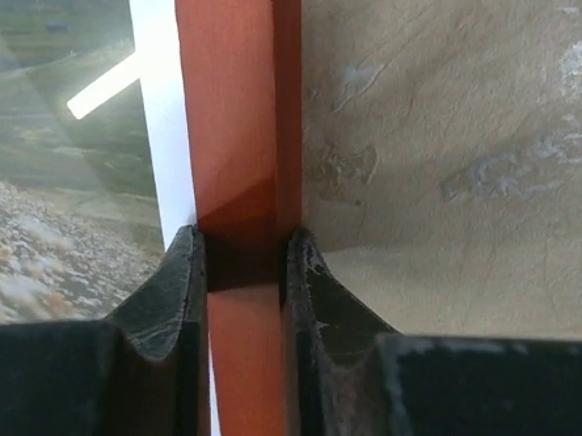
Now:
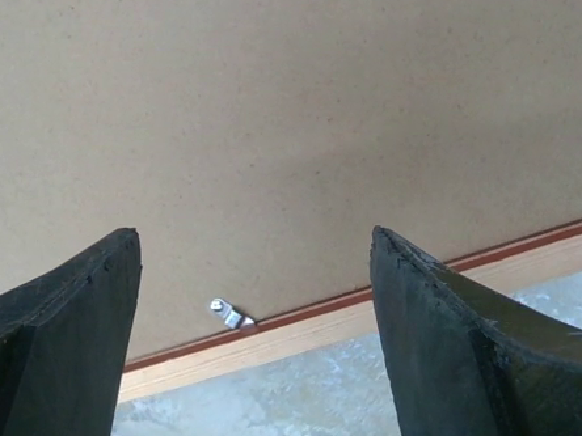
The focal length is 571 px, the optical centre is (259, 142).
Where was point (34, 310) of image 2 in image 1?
on the gripper
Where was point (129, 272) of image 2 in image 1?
on the gripper
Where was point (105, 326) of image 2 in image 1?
on the gripper
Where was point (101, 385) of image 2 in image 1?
on the gripper
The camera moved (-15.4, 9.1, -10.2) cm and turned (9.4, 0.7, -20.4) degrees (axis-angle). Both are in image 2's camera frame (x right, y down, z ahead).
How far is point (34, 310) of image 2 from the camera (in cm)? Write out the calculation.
In image 1: it moves with the camera, so can't triangulate
Estimated depth: about 8.7 cm
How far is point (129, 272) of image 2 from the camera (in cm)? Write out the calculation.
In image 1: it moves with the camera, so can't triangulate
Estimated depth: about 13.4 cm
